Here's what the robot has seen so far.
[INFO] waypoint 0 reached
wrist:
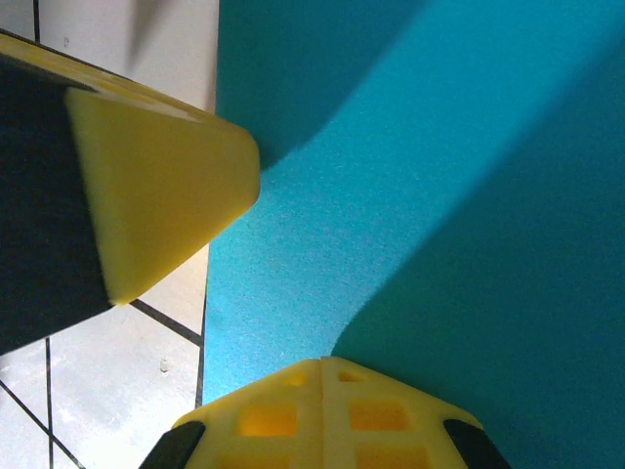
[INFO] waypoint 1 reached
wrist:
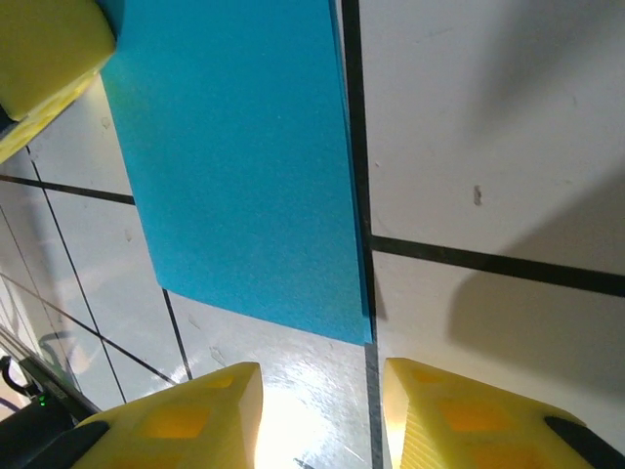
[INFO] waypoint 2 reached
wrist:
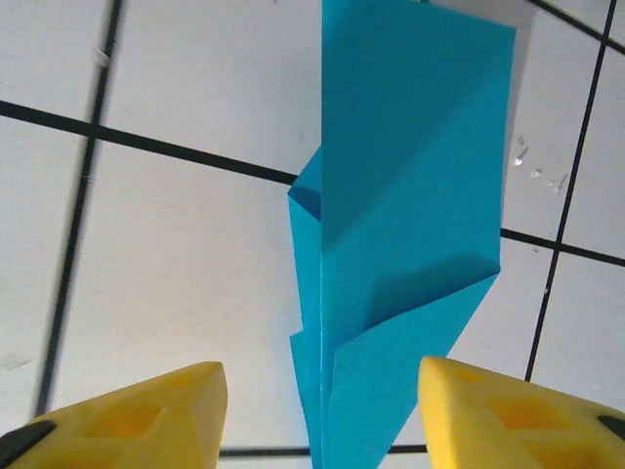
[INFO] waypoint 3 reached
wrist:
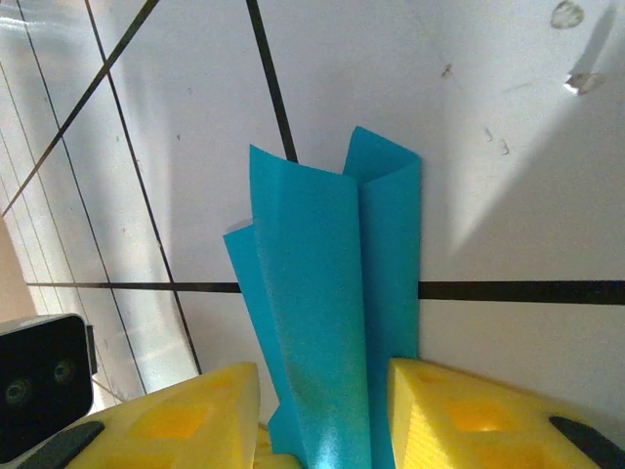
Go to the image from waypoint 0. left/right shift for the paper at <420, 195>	1.9 cm right
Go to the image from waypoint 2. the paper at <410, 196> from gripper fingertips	7.5 cm
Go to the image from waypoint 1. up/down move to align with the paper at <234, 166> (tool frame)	4.2 cm up
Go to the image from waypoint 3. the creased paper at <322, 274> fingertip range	3.2 cm
